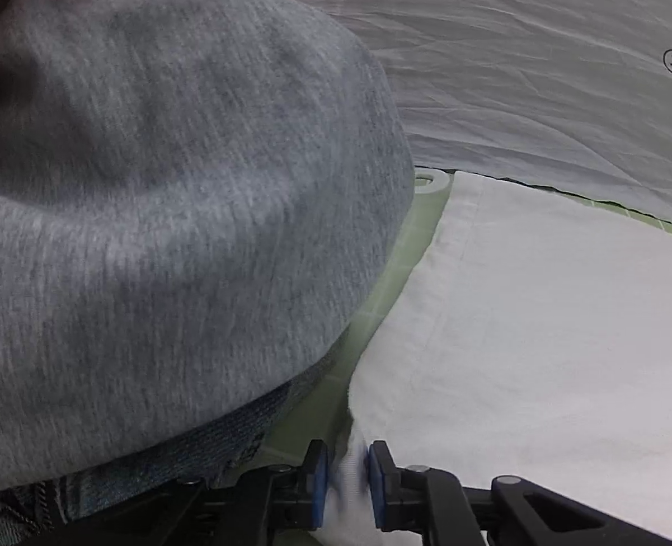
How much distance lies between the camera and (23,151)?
83 mm

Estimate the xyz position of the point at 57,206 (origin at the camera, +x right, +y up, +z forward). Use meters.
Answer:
(-0.063, 0.018, 0.080)

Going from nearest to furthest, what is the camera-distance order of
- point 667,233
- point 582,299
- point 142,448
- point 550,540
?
point 550,540, point 142,448, point 582,299, point 667,233

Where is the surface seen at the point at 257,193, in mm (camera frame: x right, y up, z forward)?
(-17, 18, 90)

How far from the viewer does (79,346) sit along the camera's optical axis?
0.221 feet

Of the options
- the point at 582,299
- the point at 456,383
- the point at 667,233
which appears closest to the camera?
the point at 456,383

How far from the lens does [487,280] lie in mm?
249

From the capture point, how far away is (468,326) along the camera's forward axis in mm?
220

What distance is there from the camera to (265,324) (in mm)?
95

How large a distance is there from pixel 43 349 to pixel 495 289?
0.766 ft

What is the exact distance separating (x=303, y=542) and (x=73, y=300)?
0.404 ft

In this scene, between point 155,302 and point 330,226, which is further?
point 330,226

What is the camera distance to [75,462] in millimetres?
73

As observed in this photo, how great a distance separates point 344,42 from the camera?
0.122 metres

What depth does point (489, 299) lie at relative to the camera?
0.236 meters

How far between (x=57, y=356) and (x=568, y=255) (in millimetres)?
297

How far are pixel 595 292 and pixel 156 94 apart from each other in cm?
26.1

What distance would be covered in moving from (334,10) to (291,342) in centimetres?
33.8

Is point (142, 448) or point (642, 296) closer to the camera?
point (142, 448)

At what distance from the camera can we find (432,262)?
0.265 metres

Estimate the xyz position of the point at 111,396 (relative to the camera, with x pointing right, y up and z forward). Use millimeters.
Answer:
(-45, -23, 74)

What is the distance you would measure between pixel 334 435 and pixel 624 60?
15.40 inches

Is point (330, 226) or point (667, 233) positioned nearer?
point (330, 226)
